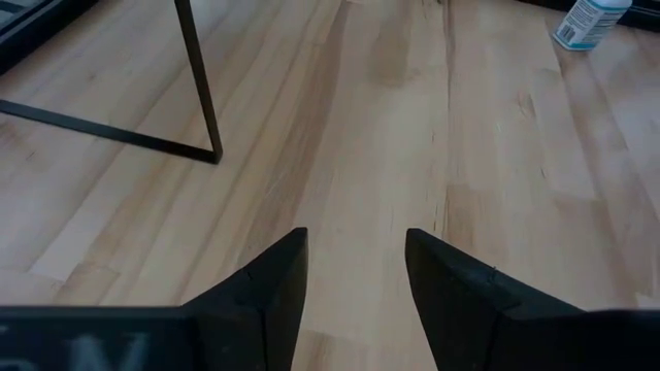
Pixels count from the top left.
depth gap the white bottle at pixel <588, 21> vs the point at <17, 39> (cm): 10.7
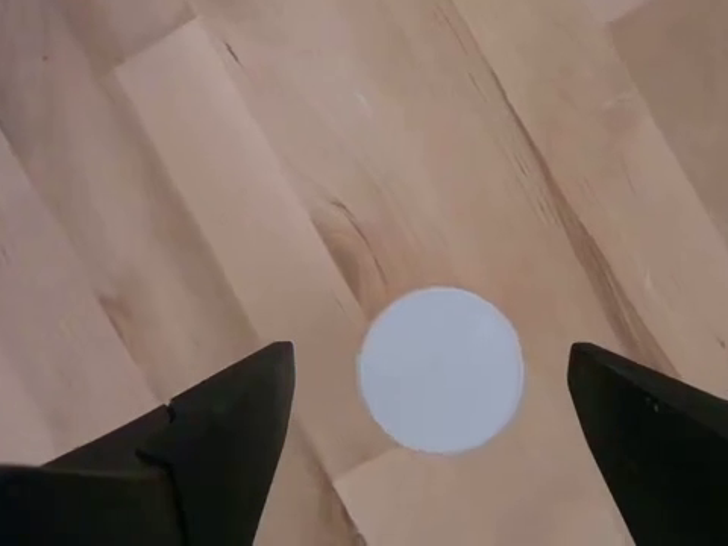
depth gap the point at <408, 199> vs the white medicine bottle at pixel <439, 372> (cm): 6.6
